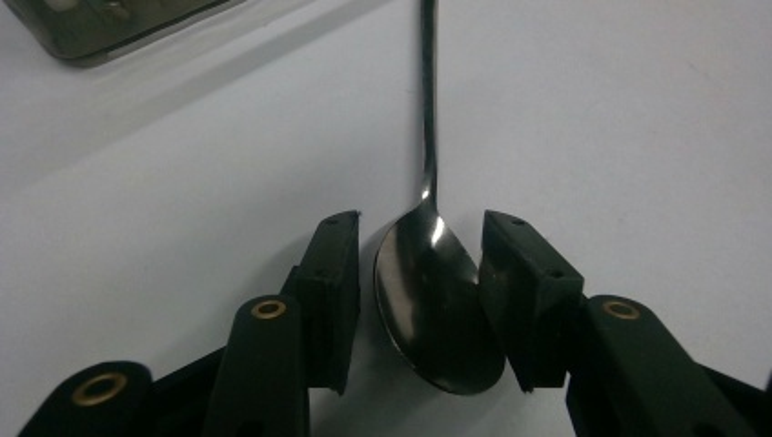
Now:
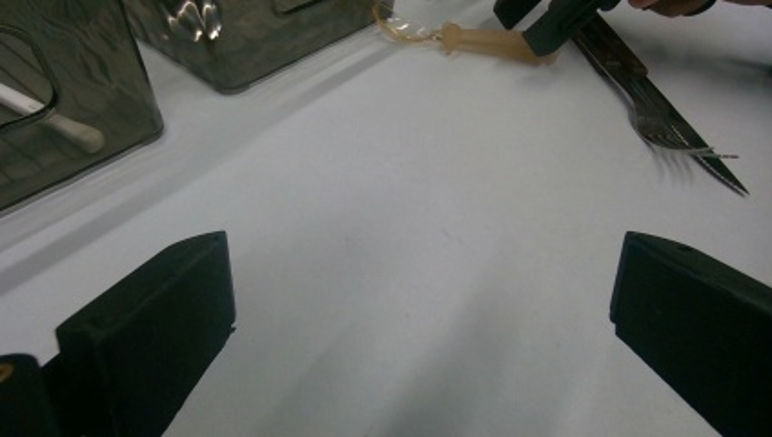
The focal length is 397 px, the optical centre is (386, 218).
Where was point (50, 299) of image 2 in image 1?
[330, 60]
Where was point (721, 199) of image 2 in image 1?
out of view
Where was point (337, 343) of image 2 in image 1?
[587, 141]
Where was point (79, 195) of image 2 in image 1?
out of view
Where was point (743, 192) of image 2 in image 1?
out of view
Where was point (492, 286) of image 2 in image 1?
[740, 121]
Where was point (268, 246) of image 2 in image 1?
[513, 48]
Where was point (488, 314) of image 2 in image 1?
[736, 145]
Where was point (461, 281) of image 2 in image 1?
[707, 111]
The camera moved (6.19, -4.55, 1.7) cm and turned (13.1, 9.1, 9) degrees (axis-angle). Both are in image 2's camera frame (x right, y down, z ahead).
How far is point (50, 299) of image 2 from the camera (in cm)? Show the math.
Same point in image 1: (330, 60)
Lens distortion: small
With the camera's turn undone = (330, 60) rotated by (-13.1, -9.1, -9) degrees = (252, 169)
Parallax in x = 252 − 50 = 202 px
Pixels from centre = 252 − 386 = -134 px
Depth = (focal length × move right − pixels from centre × move ahead) ÷ parallax = (397 × 6.19 − (-134) × 1.7) ÷ 202 = (2457.43 − (-227.8)) ÷ 202 = 2685.23 ÷ 202 = 13.3 cm
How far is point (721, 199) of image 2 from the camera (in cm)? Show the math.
Same point in image 1: out of view, so can't triangulate
Depth by eye ≈ 21.1 cm
